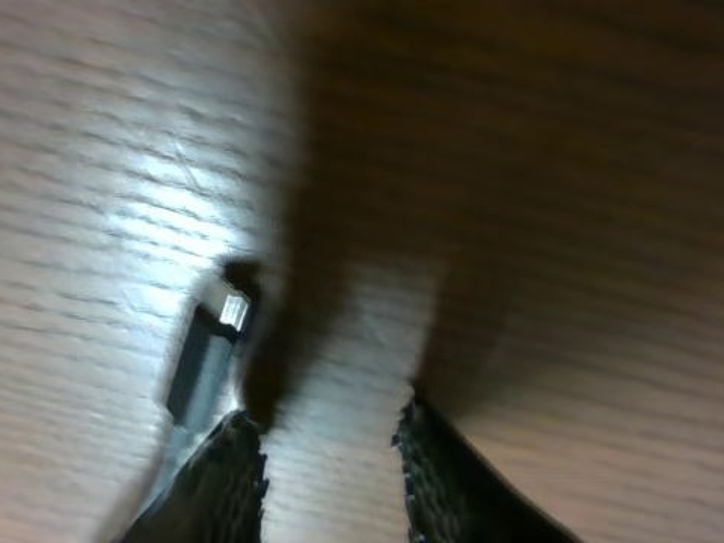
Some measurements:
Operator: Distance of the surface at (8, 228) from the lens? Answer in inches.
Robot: Roughly 3.0 inches.
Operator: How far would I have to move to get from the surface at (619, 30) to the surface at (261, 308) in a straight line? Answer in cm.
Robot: ~6.5 centimetres
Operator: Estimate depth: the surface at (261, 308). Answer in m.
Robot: Estimated at 0.084 metres.
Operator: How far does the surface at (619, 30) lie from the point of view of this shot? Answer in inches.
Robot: 2.5 inches or so.
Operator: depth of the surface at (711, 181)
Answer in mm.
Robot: Close to 74 millimetres.
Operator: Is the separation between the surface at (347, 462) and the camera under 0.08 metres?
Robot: No.
